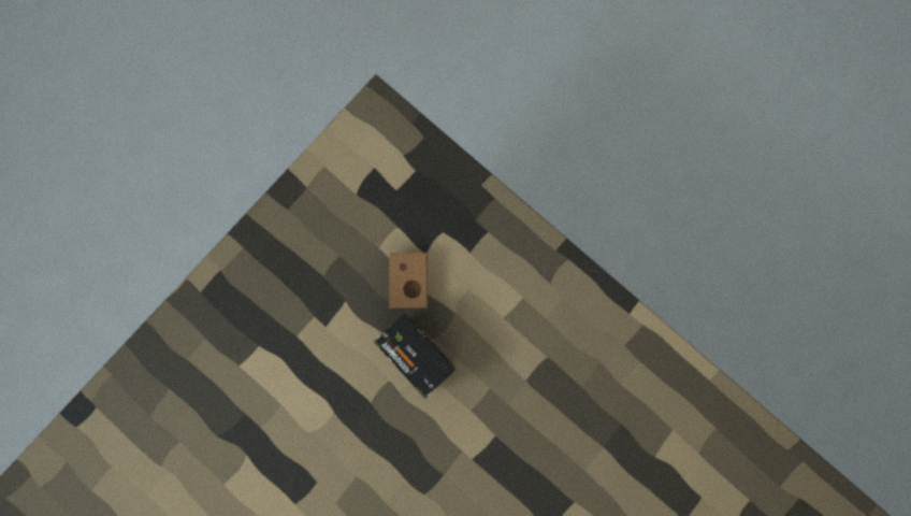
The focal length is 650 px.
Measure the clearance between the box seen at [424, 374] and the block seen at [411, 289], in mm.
About 8 mm

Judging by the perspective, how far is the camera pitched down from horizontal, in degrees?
About 83 degrees

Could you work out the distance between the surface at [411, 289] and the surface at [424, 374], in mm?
About 120 mm

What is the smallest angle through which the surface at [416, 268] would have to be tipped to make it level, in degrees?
About 0 degrees

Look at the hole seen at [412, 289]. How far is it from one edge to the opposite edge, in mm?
About 22 mm

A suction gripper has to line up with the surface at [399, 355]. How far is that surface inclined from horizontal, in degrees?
About 0 degrees

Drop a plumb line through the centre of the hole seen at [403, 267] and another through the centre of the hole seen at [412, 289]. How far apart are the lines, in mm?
About 28 mm

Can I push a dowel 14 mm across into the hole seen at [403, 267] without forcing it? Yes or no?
No

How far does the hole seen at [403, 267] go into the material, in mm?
About 5 mm

